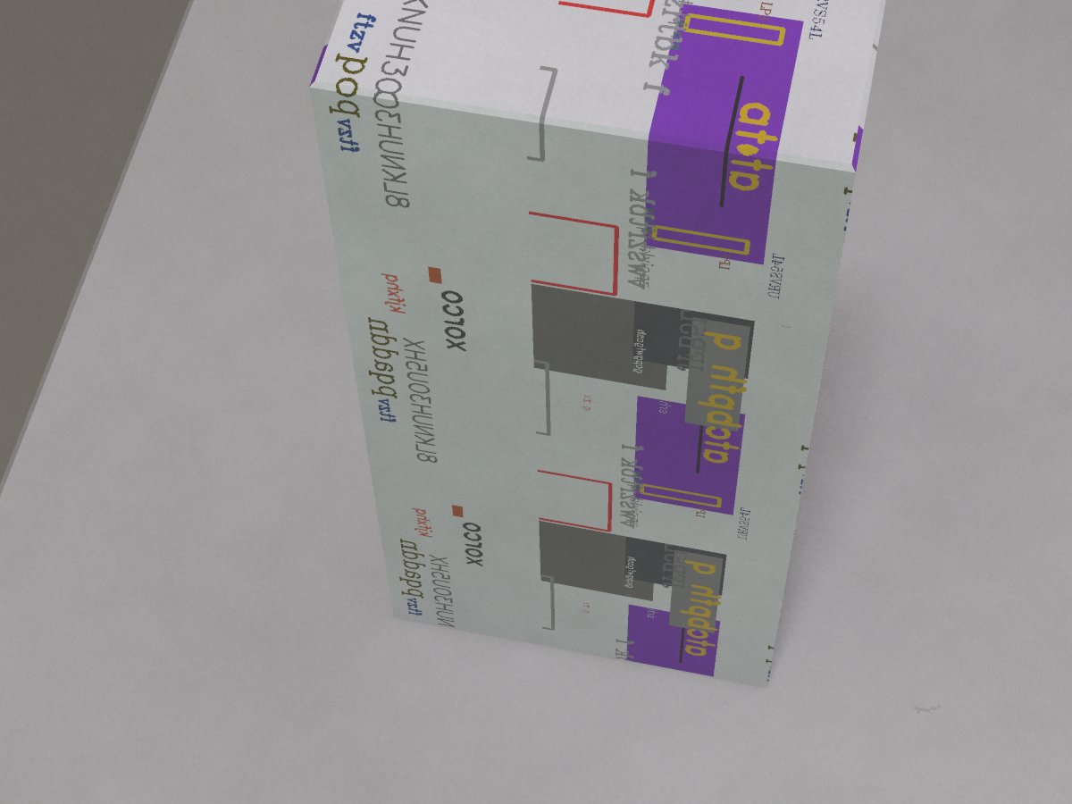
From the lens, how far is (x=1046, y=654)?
46.4 centimetres

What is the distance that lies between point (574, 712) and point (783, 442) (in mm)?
106

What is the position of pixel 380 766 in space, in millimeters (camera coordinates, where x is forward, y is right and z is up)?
(452, -33, -77)

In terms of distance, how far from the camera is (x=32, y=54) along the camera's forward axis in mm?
1790

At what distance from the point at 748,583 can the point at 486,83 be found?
14.1 cm

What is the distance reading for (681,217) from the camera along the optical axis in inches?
13.01

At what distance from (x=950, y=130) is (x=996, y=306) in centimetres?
5.5

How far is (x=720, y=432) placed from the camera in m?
0.38

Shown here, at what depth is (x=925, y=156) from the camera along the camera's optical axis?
539mm

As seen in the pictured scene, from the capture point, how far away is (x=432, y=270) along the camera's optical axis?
35.7cm

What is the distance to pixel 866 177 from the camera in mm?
536

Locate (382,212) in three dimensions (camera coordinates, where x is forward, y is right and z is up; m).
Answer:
(0.346, -0.025, 0.031)

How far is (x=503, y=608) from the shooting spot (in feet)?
1.50

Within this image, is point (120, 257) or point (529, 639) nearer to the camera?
point (529, 639)

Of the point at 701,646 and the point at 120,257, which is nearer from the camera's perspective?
the point at 701,646

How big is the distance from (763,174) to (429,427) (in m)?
0.10
